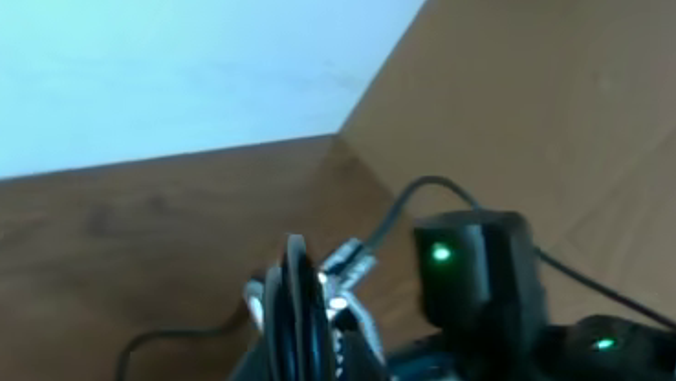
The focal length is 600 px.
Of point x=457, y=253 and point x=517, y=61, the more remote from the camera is point x=517, y=61.
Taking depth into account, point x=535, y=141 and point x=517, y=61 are 126 mm apart.
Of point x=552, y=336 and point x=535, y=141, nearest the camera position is point x=552, y=336.
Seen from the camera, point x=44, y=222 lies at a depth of 614 mm.
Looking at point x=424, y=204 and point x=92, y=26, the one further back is point x=424, y=204.
